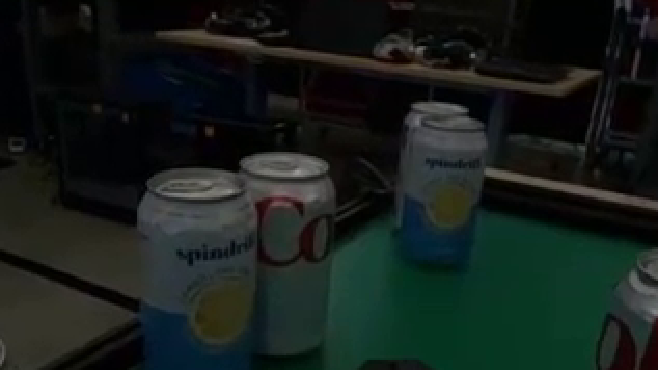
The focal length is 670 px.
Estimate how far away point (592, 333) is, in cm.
49.8
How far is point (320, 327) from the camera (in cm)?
44.3
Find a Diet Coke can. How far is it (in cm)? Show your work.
Pixel: (289, 186)
Edge pixels: (286, 153), (302, 352)
Apparent size = √((302 - 286)² + (352 - 153)²) = 200 px
Real size ≈ 12.6 cm
Distance = focal length × real size / apparent size = 670 × 12.6 / 200 = 42.2 cm
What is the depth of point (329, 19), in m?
2.738
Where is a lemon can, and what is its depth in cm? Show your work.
Pixel: (198, 213)
Edge pixels: (146, 283), (256, 283)
Apparent size = 256 - 146 = 110 px
Real size ≈ 5.9 cm
Distance = focal length × real size / apparent size = 670 × 5.9 / 110 = 35.9 cm
